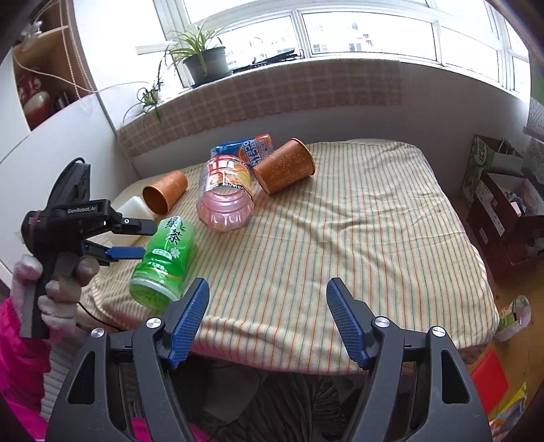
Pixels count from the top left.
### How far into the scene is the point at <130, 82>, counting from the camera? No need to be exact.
58 cm

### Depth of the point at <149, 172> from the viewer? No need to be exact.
70 cm

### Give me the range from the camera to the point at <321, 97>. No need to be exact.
44 cm

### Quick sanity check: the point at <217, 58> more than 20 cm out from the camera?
Yes

